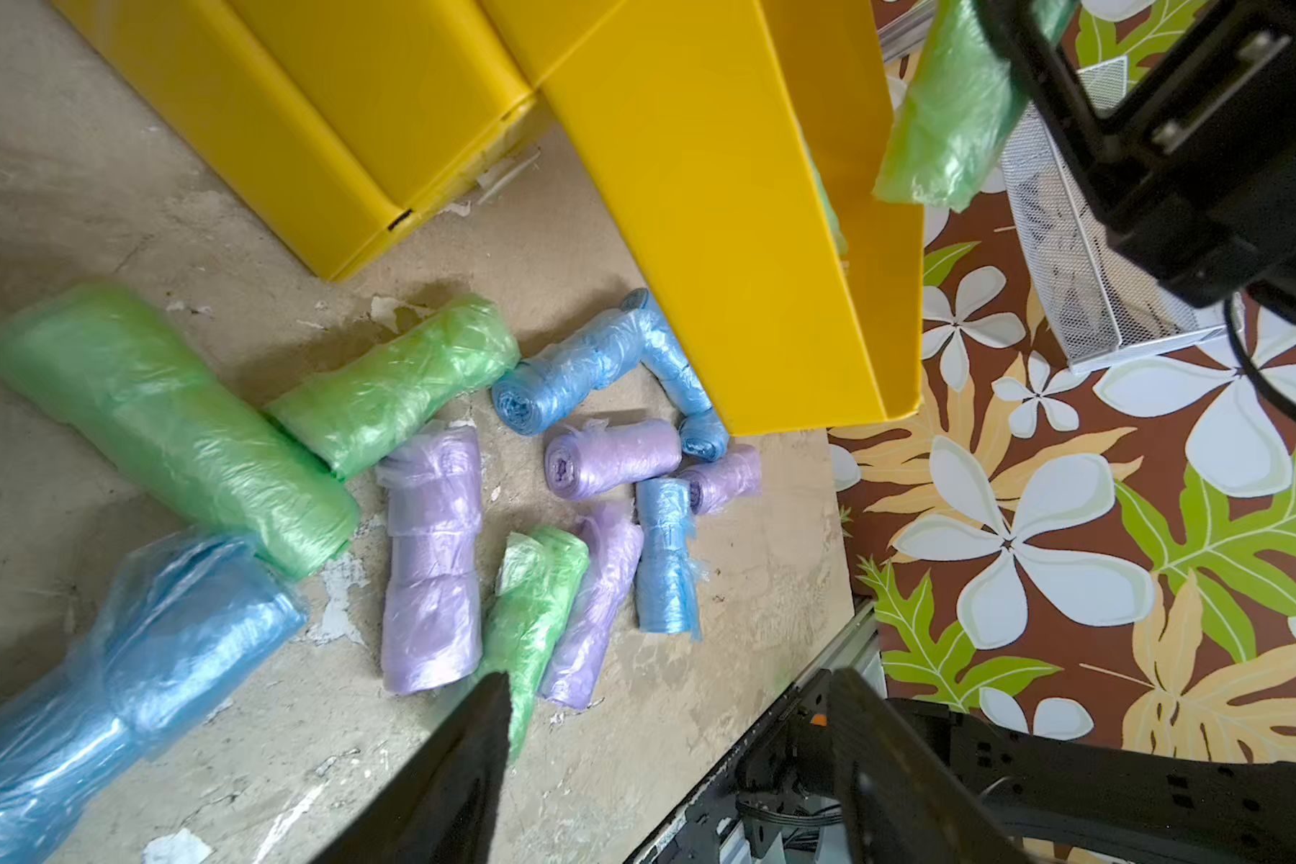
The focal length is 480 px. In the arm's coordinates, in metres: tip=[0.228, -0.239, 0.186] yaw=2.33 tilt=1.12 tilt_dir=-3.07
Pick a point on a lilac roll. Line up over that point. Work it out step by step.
Lilac roll: at (612, 535)
Spot straight below the gripper: (331, 638)
Offset right in the picture ≈ 0.126 m
Offset up in the picture ≈ 0.046 m
Picture right, in the arm's axes = (cos(yaw), sin(yaw)) = (cos(2.33), sin(2.33)) = (-0.688, 0.725)
Picture up, in the arm's axes = (-sin(yaw), cos(yaw)) = (-0.725, -0.688)
Move = offset right × picture right + offset up × picture up = 0.126 × (-0.688, 0.725) + 0.046 × (-0.725, -0.688) = (-0.120, 0.060) m
Target = tip + move = (0.228, -0.239) + (-0.120, 0.060) = (0.108, -0.179) m
Length of the move = √((-0.120)² + 0.060²) = 0.134 m
Lined up to begin with (within 0.02 m)? 0.134 ≥ 0.02, so no
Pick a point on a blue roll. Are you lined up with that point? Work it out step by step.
Blue roll: at (664, 583)
Spot straight below the gripper: (331, 638)
Offset right in the picture ≈ 0.182 m
Offset up in the picture ≈ 0.020 m
Picture right, in the arm's axes = (cos(yaw), sin(yaw)) = (cos(2.33), sin(2.33)) = (-0.688, 0.725)
Picture up, in the arm's axes = (-sin(yaw), cos(yaw)) = (-0.725, -0.688)
Move = offset right × picture right + offset up × picture up = 0.182 × (-0.688, 0.725) + 0.020 × (-0.725, -0.688) = (-0.140, 0.118) m
Target = tip + move = (0.228, -0.239) + (-0.140, 0.118) = (0.088, -0.121) m
Length of the move = √((-0.140)² + 0.118²) = 0.183 m
Lined up (within 0.02 m)? 0.183 ≥ 0.02, so no
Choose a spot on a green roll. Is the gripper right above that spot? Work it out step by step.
Green roll: at (185, 424)
Spot straight below the gripper: (331, 638)
Offset right in the picture ≈ -0.063 m
Offset up in the picture ≈ 0.066 m
Picture right, in the arm's axes = (cos(yaw), sin(yaw)) = (cos(2.33), sin(2.33)) = (-0.688, 0.725)
Picture up, in the arm's axes = (-sin(yaw), cos(yaw)) = (-0.725, -0.688)
Move = offset right × picture right + offset up × picture up = -0.063 × (-0.688, 0.725) + 0.066 × (-0.725, -0.688) = (-0.005, -0.091) m
Target = tip + move = (0.228, -0.239) + (-0.005, -0.091) = (0.223, -0.330) m
Length of the move = √((-0.005)² + (-0.091)²) = 0.091 m
Lined up (within 0.02 m)? 0.091 ≥ 0.02, so no
